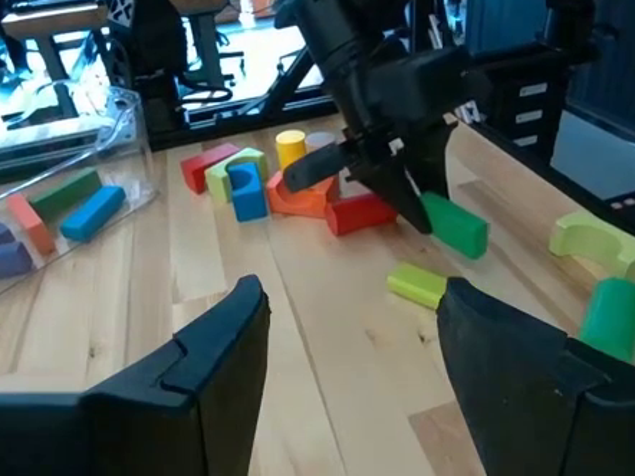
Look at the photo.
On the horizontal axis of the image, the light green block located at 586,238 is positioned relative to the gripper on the right.
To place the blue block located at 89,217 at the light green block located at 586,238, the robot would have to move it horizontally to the right in the image.
